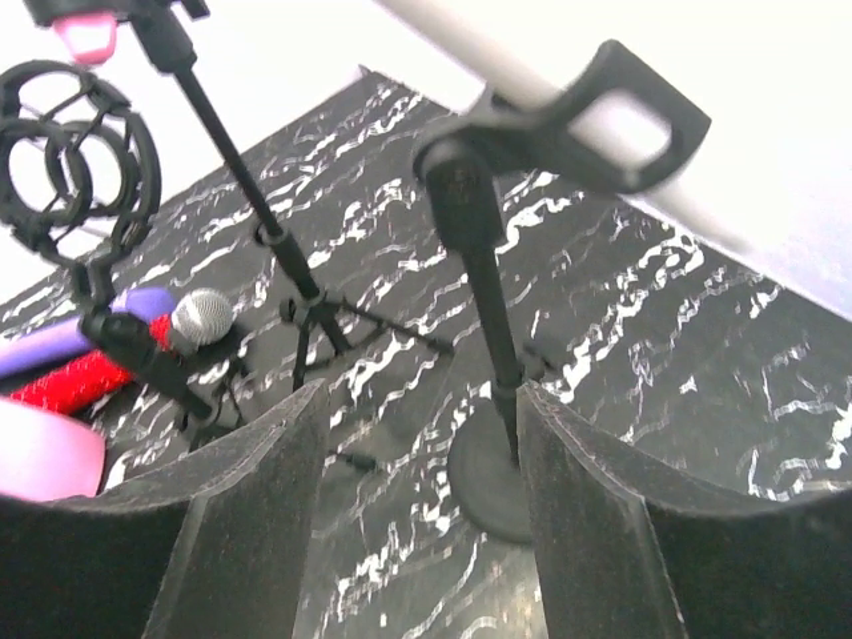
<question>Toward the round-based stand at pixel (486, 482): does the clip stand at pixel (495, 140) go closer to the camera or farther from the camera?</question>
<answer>farther</answer>
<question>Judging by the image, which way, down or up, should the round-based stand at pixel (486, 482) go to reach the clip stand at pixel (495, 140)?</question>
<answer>up</answer>
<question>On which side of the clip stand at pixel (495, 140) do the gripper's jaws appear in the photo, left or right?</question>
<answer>left</answer>
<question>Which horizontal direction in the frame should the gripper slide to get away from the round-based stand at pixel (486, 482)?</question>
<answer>left</answer>
